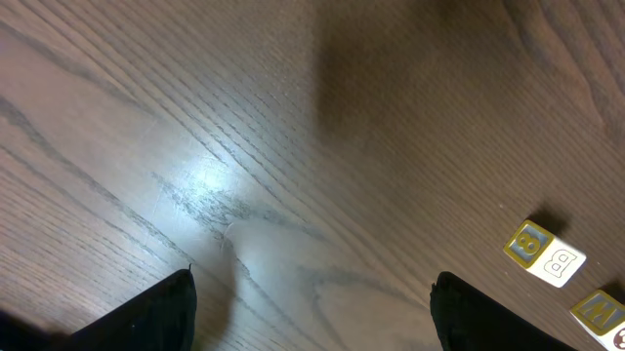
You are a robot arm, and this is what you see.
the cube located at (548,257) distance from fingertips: 0.195 m
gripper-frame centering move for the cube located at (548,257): 0.156 m to the right, then 0.069 m down
